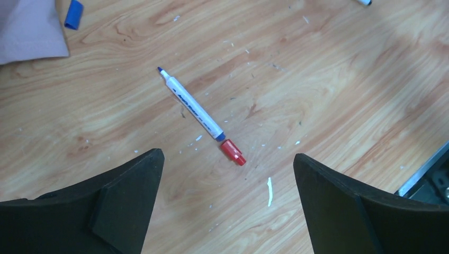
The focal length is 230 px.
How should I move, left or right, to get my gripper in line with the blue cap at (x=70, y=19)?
Left
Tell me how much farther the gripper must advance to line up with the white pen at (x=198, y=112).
10.0 cm
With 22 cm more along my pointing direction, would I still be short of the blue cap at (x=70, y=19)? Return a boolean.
False
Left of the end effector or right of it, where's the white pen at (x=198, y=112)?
Left
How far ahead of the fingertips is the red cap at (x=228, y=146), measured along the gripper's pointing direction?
7.2 cm
